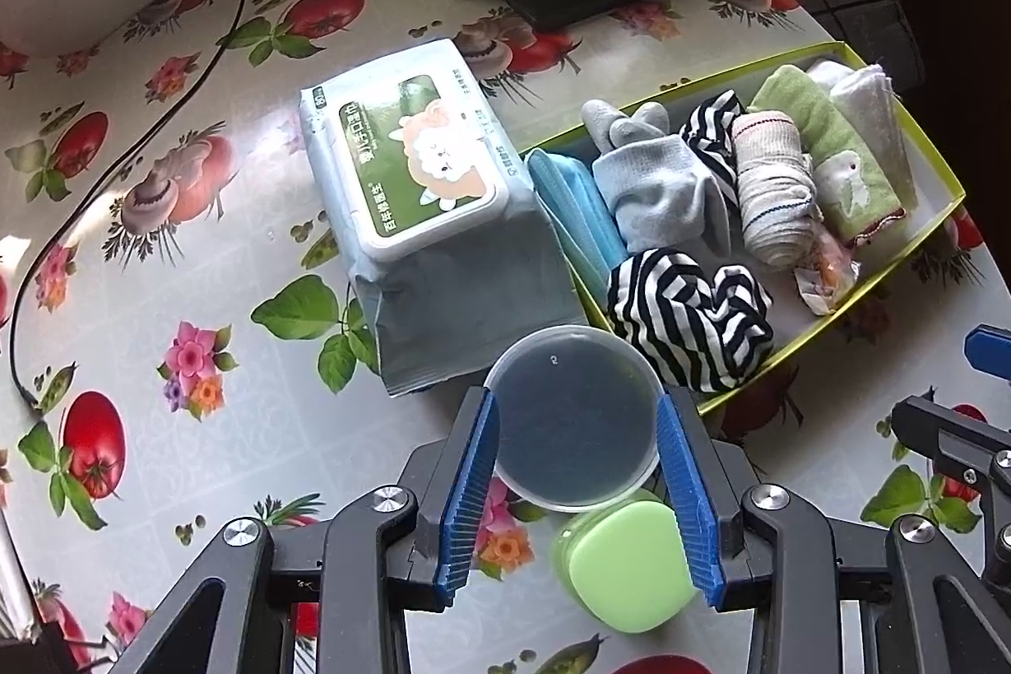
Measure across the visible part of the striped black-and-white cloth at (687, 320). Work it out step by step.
Physical size ≈ 7.6 cm
Opposite edges: (608, 303), (771, 338)
Size in pixels = sqrt((771 - 608)^2 + (338 - 303)^2) = 167 px
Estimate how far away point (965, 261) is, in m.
0.30
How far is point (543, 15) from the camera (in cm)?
32.8
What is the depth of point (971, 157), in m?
0.77
